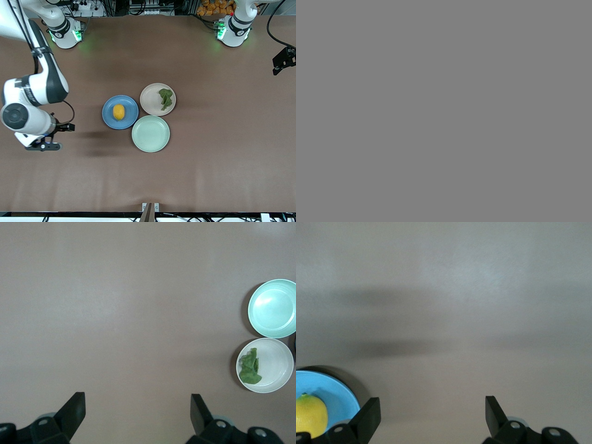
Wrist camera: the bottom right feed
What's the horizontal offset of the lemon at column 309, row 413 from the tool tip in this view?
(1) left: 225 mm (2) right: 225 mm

(1)

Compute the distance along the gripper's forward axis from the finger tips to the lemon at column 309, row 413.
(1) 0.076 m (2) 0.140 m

(2)

